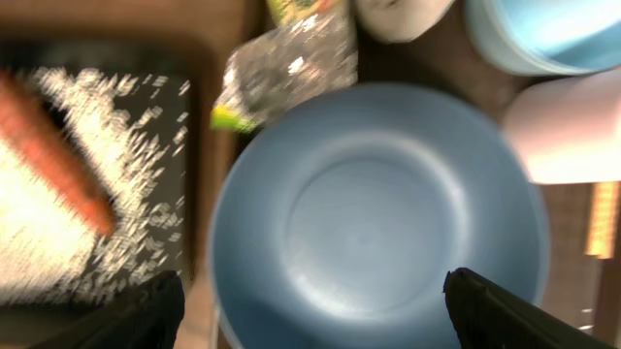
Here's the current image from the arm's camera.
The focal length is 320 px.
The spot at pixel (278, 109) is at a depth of 21.5 cm.
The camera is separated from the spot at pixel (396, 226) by 23.1 cm.
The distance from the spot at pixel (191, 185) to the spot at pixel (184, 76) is 7.9 cm.
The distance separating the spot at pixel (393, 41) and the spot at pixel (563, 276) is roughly 21.9 cm.
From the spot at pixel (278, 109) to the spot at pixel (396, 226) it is 11.9 cm.
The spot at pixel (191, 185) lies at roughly 22.7 cm from the camera.
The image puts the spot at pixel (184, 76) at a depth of 22.4 cm.
